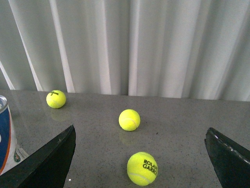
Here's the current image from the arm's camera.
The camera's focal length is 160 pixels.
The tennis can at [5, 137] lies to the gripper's left.
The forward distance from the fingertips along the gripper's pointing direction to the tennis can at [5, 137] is 83 millimetres.
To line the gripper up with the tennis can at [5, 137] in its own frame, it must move 89 millimetres down.
